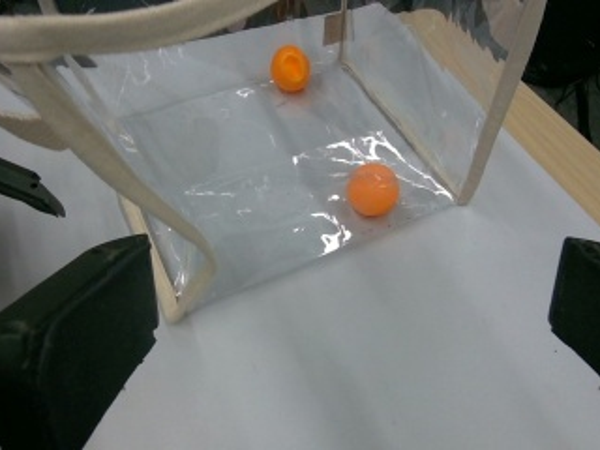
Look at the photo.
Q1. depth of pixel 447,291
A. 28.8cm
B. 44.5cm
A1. A

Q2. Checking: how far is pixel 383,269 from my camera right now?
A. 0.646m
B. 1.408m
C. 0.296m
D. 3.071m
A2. C

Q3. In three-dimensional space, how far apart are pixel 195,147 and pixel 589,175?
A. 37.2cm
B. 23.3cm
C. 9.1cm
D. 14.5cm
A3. A

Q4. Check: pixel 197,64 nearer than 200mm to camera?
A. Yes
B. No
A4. B

